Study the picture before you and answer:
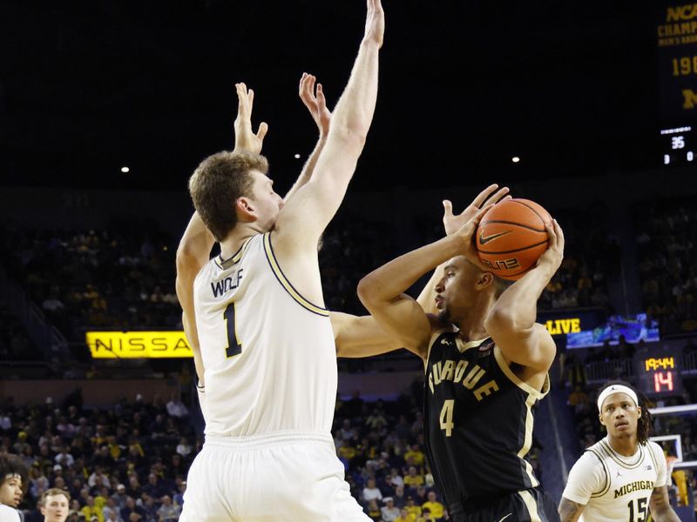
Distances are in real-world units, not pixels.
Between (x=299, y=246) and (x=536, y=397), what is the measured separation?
4.25 ft

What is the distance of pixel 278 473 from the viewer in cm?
328

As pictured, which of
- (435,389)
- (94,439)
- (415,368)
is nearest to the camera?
(435,389)

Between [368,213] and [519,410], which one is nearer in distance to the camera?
[519,410]

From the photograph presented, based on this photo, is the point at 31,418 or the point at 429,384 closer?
the point at 429,384

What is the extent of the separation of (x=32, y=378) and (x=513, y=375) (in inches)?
810

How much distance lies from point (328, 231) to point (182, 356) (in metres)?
6.34

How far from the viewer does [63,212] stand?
26719 millimetres

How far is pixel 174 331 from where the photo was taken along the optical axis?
24219 mm

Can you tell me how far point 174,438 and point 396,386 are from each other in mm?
6275

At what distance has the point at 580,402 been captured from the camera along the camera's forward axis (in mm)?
22891

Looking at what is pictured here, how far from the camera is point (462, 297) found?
170 inches

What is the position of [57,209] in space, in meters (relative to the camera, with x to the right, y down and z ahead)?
(-8.05, -1.44, 26.70)

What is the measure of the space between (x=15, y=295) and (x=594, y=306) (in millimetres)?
15146

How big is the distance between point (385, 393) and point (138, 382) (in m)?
6.31

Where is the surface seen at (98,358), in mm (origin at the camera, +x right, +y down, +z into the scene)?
(-6112, 2370, 23531)

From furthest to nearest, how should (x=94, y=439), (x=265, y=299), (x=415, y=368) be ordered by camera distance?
(x=415, y=368)
(x=94, y=439)
(x=265, y=299)

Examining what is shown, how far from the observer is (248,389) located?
11.3 feet

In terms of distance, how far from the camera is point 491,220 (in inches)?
159

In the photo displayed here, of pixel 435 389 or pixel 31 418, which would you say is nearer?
pixel 435 389

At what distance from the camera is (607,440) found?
730 centimetres

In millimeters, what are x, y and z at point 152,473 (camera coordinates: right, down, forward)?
(-3889, 4235, 19172)

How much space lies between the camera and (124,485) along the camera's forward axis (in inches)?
771
